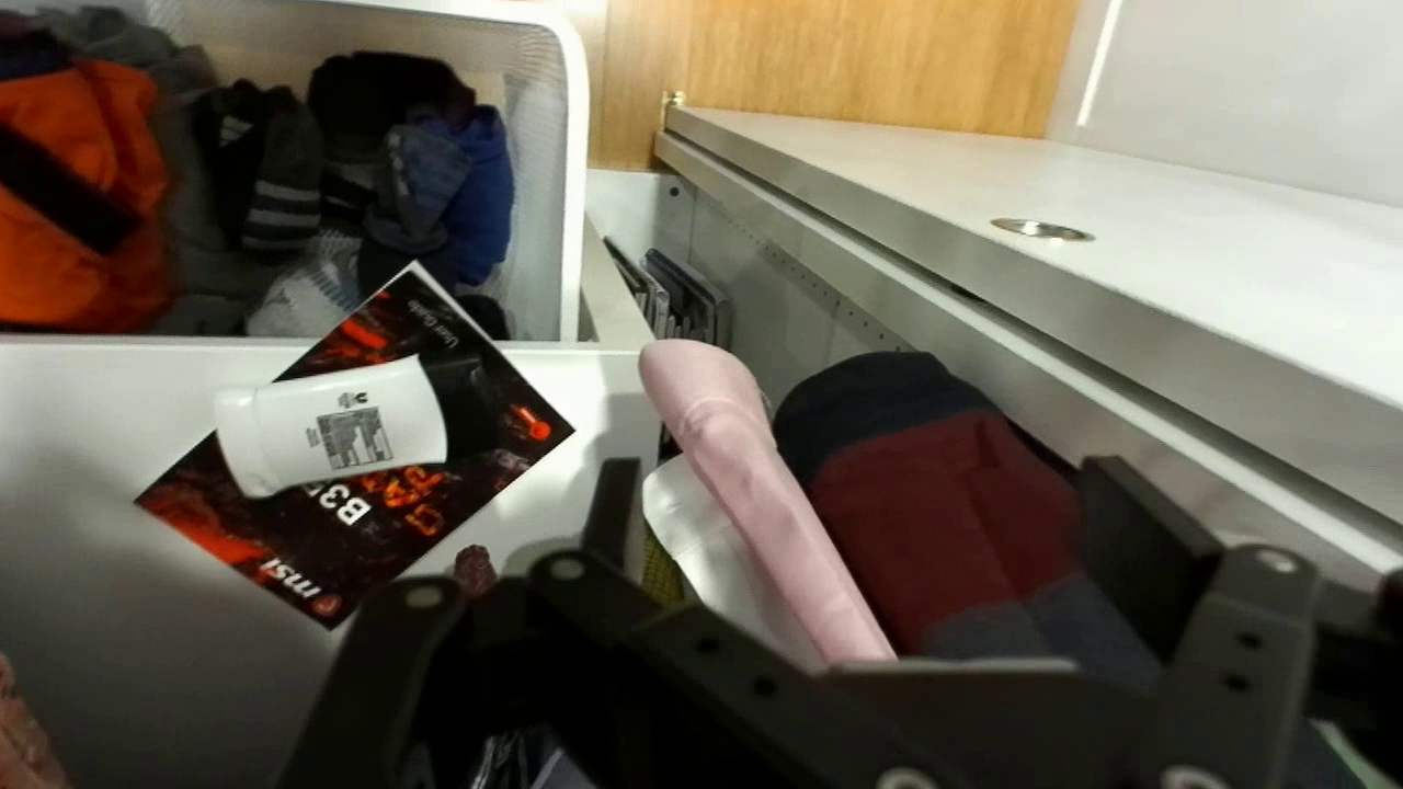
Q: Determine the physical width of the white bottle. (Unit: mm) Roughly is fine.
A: 60 millimeters
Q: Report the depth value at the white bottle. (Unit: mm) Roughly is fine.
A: 456 millimeters
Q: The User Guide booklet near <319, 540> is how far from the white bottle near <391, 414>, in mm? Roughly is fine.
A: 115 millimeters
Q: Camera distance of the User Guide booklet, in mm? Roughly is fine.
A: 506 millimeters
